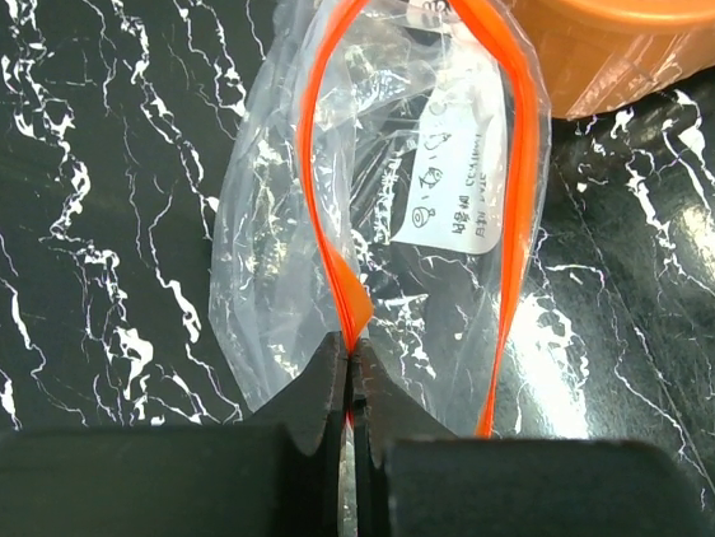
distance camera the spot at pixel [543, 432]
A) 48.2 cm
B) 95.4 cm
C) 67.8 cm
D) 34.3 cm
D

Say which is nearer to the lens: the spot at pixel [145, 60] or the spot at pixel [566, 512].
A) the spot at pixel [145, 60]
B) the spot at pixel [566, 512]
B

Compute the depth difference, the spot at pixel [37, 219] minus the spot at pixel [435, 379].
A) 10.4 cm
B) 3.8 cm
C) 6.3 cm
C

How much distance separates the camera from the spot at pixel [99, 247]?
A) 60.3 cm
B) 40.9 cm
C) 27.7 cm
B

